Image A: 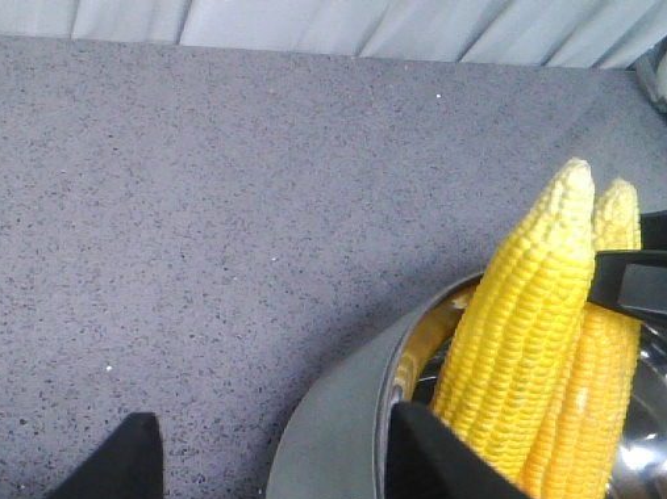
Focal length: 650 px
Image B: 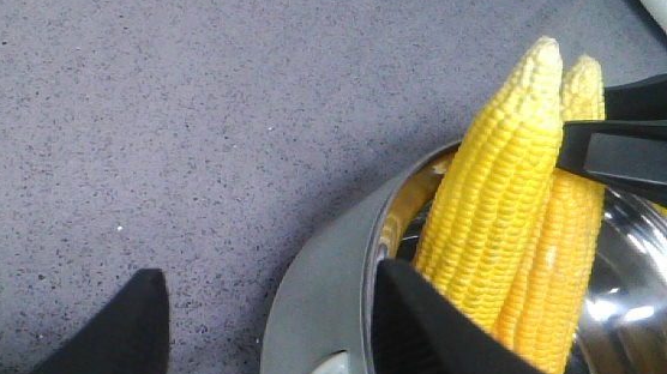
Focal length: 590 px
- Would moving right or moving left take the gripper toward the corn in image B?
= right
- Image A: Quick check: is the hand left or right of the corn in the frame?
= left
